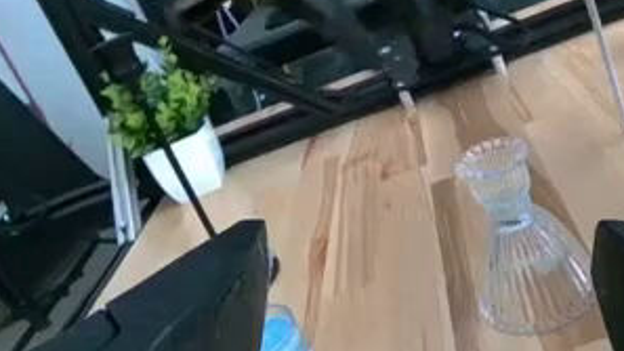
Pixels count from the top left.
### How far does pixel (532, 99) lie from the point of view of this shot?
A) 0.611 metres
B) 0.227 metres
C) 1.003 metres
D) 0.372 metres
A

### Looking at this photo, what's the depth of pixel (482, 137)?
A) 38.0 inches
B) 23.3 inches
B

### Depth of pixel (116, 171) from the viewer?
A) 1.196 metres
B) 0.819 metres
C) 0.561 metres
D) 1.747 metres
B

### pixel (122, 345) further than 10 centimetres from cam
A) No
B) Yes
A

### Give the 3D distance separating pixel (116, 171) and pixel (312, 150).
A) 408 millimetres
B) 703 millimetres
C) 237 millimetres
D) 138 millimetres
C

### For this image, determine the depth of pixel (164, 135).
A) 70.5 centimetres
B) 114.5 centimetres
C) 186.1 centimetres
A

